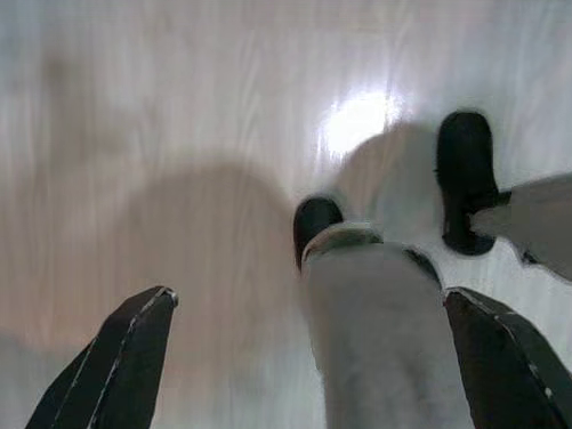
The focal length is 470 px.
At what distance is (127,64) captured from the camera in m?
0.55

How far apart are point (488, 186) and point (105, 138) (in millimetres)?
475

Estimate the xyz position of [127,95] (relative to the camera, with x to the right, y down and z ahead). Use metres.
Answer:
(-0.194, -0.145, 0.560)

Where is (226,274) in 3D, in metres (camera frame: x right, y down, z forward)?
(-0.080, 0.080, 0.610)

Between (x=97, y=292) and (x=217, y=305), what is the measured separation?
0.523 feet

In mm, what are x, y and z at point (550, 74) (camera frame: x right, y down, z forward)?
(325, -172, 578)

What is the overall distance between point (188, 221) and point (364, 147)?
0.801 feet

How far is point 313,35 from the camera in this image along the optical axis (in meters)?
0.56

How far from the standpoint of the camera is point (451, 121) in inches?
23.09

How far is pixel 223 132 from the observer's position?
0.58m

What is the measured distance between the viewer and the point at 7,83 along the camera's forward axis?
0.55m

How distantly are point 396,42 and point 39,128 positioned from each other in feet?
1.47

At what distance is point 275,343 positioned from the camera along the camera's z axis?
0.64m

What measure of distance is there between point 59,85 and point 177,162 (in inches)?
6.56

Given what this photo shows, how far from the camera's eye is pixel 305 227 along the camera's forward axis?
57.2 centimetres

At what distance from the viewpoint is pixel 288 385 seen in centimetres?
65.2

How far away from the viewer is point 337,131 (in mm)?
584

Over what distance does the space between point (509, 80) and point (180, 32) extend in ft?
1.32
